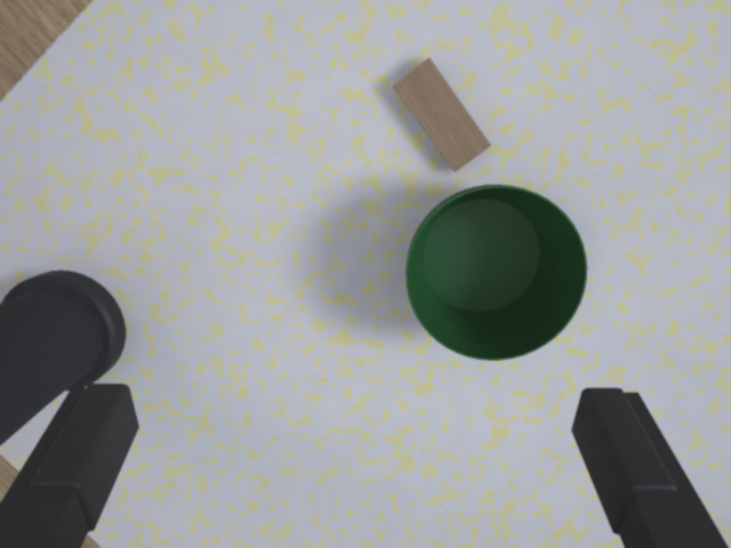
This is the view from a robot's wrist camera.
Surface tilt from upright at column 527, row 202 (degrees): 16
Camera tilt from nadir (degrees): 13
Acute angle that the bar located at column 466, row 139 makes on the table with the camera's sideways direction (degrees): 53
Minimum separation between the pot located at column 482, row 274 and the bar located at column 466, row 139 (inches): 0.6
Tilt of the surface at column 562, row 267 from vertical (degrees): 13
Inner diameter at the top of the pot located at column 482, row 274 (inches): 4.3
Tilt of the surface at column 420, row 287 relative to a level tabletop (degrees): 72
